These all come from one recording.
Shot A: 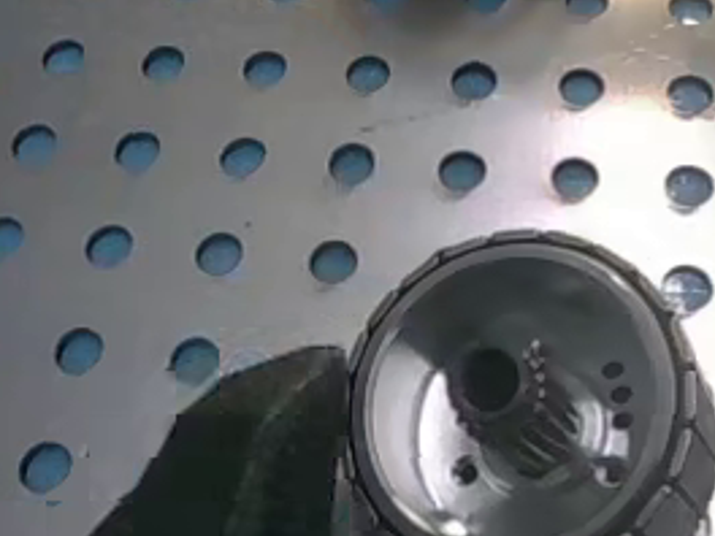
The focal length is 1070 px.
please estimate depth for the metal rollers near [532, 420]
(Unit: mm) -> 98 mm.
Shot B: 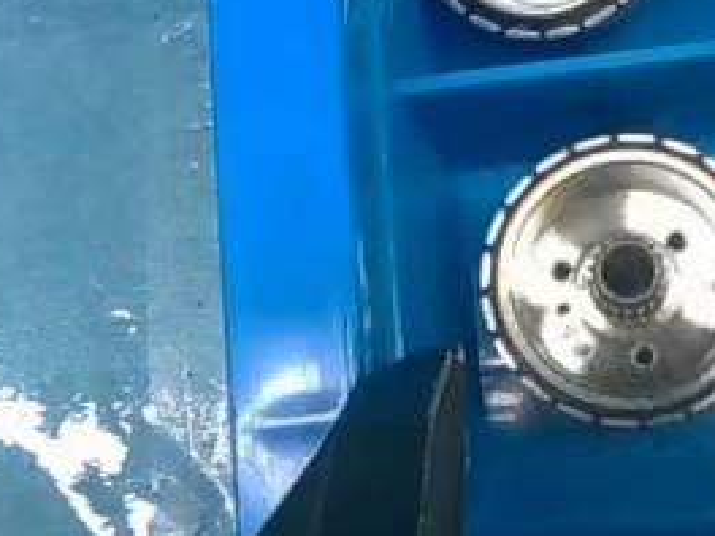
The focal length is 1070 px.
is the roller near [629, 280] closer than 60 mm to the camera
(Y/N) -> N.
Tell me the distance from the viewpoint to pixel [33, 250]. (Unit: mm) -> 190 mm.
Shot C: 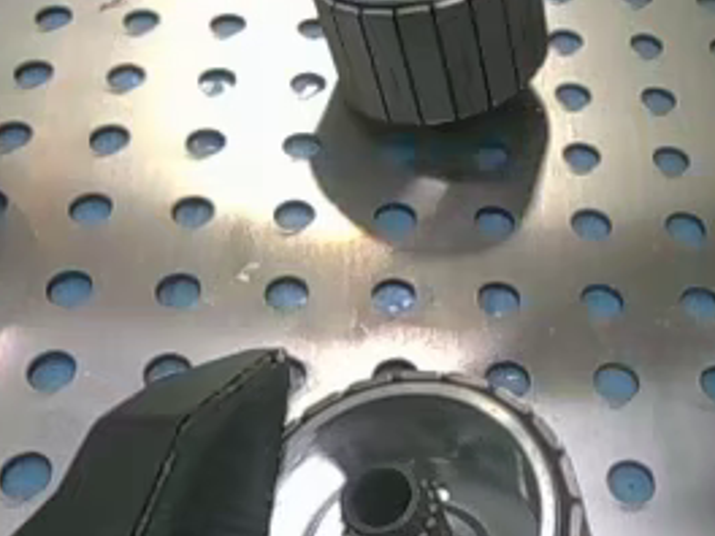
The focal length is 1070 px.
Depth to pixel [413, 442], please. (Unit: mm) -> 109 mm.
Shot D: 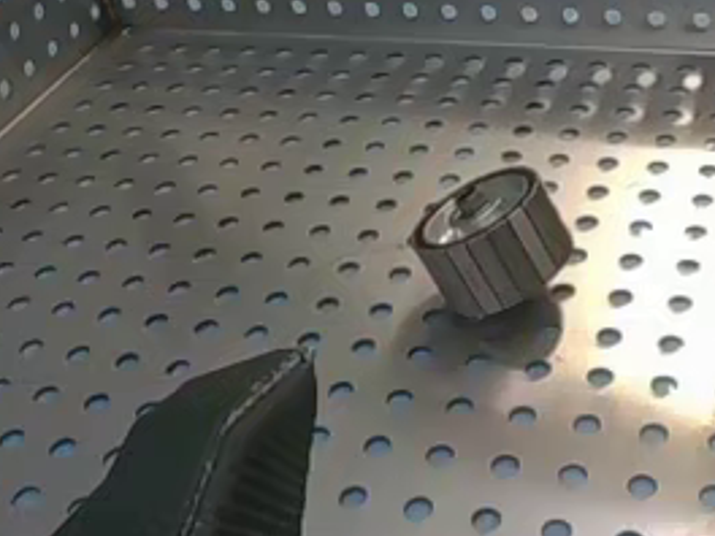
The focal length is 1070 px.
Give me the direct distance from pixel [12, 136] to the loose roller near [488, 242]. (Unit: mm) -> 216 mm.
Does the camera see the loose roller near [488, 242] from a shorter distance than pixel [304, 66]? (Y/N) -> Y.
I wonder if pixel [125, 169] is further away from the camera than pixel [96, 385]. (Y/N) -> Y.
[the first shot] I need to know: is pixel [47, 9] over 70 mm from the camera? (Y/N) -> Y.
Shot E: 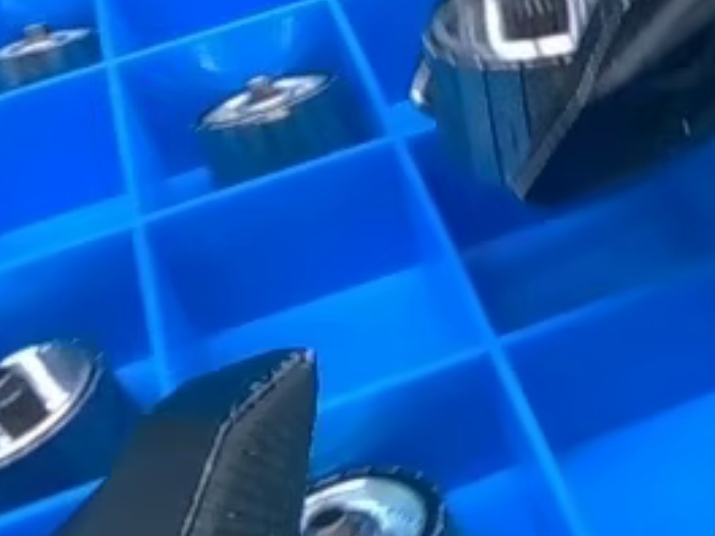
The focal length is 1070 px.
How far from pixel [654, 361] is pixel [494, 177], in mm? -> 46 mm.
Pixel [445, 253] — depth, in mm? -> 184 mm.
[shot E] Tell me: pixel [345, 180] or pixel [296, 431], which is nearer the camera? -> Pixel [296, 431].
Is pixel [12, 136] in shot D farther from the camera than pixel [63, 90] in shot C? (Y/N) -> Y.
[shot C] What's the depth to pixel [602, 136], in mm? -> 172 mm.
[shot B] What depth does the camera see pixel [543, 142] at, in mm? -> 160 mm.
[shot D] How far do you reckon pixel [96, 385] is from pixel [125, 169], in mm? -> 105 mm.
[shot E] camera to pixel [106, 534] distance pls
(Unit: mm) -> 72 mm.
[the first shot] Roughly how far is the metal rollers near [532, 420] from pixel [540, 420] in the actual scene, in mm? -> 1 mm.
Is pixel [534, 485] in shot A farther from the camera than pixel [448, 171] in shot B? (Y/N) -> N.
